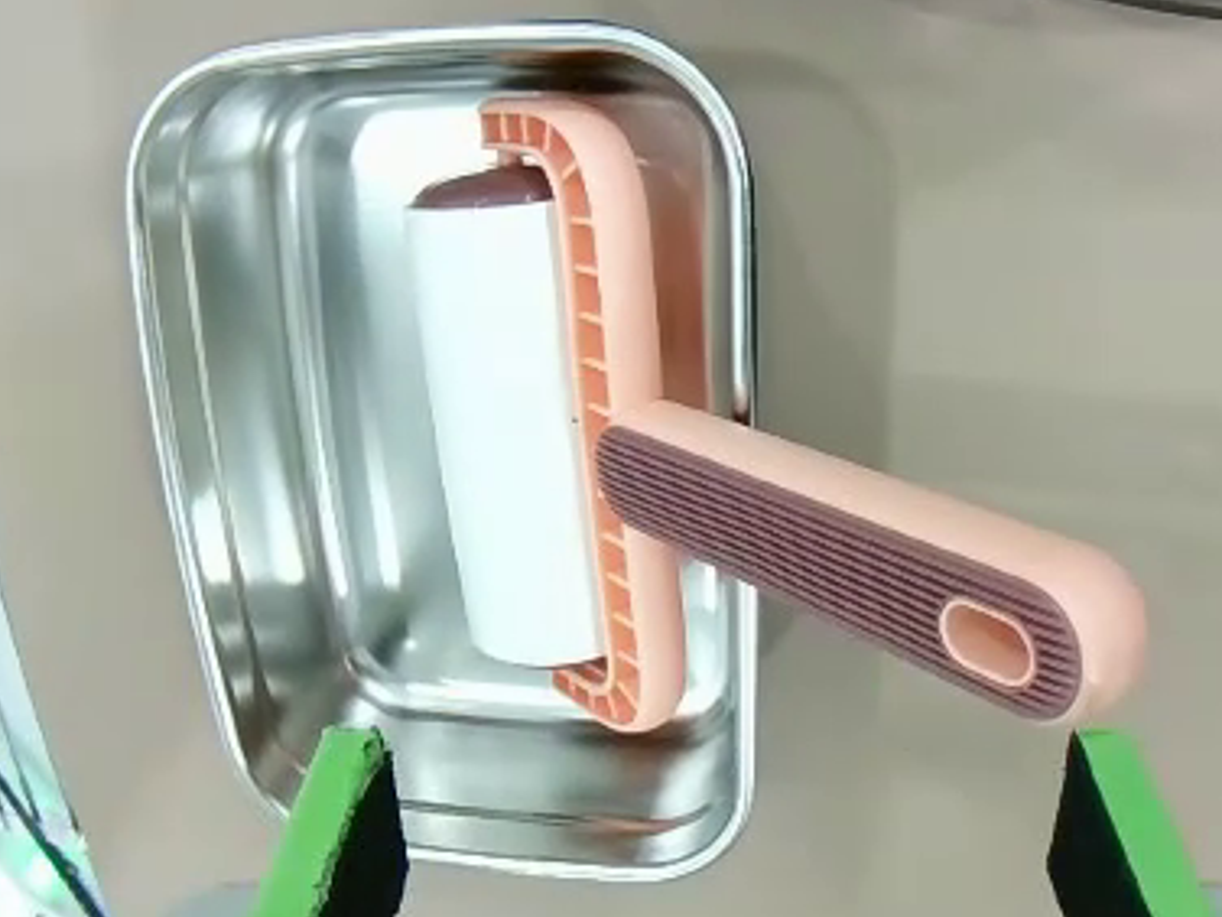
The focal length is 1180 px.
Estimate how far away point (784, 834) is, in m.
0.318
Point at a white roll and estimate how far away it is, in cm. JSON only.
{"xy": [482, 232], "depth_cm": 22.0}
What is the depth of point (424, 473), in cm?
28.8
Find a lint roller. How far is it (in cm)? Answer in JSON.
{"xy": [1025, 616], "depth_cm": 14.9}
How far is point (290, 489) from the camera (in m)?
0.278
